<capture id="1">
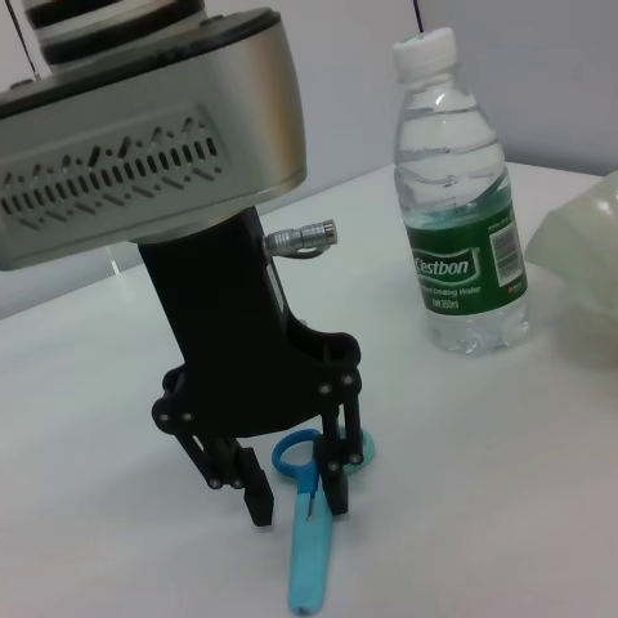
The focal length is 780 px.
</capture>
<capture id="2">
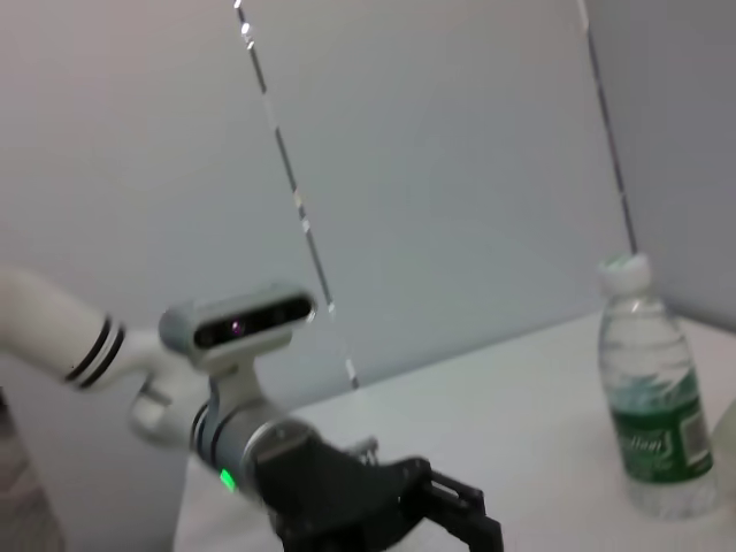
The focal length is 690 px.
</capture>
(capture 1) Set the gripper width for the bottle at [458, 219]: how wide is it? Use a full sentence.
The bottle at [458, 219] is roughly 0.059 m across.
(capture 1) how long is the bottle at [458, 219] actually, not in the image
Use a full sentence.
From one end to the other, the bottle at [458, 219] is roughly 0.177 m.
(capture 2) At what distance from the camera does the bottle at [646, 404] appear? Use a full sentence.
The range from the camera to the bottle at [646, 404] is 0.448 m.
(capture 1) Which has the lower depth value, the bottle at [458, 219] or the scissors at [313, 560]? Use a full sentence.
Looking at the bottle at [458, 219] and the scissors at [313, 560], what sits nearer the lens is the scissors.
